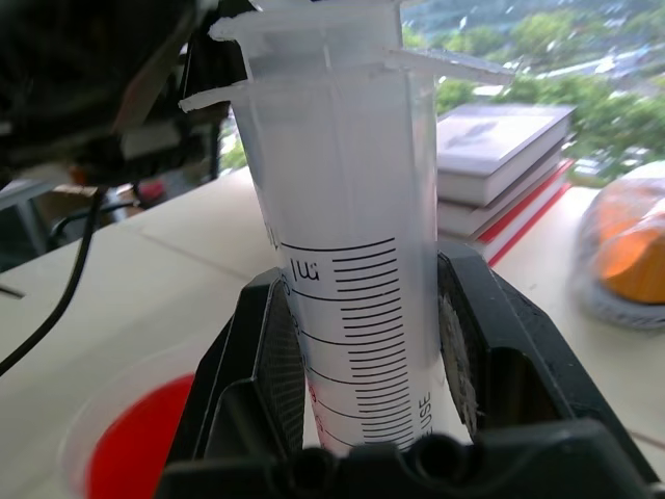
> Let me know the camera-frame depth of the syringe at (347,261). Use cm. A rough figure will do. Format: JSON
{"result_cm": 8}
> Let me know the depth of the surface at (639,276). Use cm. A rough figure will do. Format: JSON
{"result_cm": 29}
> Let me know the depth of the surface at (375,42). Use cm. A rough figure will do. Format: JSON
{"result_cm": 7}
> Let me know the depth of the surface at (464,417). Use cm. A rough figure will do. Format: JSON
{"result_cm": 7}
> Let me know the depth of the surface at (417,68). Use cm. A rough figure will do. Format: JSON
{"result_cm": 7}
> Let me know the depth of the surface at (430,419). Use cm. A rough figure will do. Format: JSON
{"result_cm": 10}
